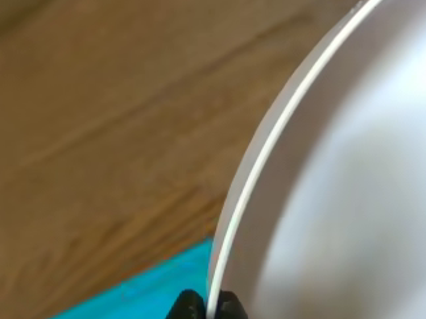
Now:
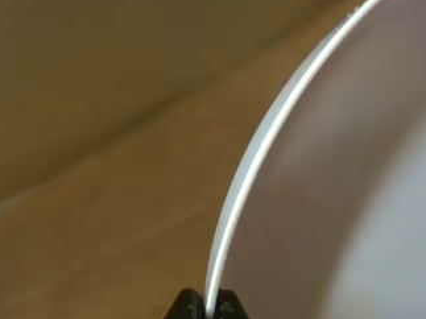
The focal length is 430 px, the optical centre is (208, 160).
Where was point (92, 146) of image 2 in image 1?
out of view
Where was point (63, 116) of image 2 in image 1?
out of view
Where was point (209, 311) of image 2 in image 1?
on the gripper
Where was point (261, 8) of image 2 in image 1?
out of view
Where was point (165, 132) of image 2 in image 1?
[39, 39]
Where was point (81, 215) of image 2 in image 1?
out of view
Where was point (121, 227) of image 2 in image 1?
[1, 157]
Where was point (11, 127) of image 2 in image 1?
out of view
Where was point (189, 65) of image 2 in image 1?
out of view
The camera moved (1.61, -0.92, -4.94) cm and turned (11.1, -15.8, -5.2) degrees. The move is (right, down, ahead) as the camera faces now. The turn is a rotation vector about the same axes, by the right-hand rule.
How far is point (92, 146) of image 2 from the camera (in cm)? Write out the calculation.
In image 1: out of view, so can't triangulate
Depth by eye: about 62.5 cm
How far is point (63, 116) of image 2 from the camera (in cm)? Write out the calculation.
In image 1: out of view, so can't triangulate
Depth by eye: about 56.2 cm
